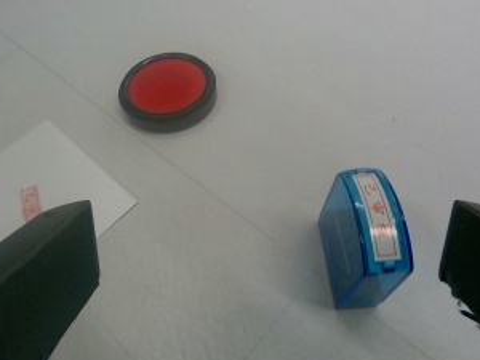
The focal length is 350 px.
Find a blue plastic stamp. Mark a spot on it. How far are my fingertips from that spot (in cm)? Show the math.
Where the fingertips would meet: at (263, 211), depth ≈ 11.2 cm
Blue plastic stamp: at (365, 236), depth ≈ 13.2 cm
Forward = object depth - fingertip depth = 13.2 - 11.2 = 2.0 cm
Right of the fingertips ≈ 4.0 cm
Down from the fingertips ≈ 1.0 cm
Total distance = sqrt(forward^2 + right^2 + down^2) = sqrt(2.0^2 + 4.0^2 + 1.0^2) = 4.6 cm
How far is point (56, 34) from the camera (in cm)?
30.4
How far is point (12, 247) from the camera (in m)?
0.067
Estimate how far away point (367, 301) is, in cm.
16.0
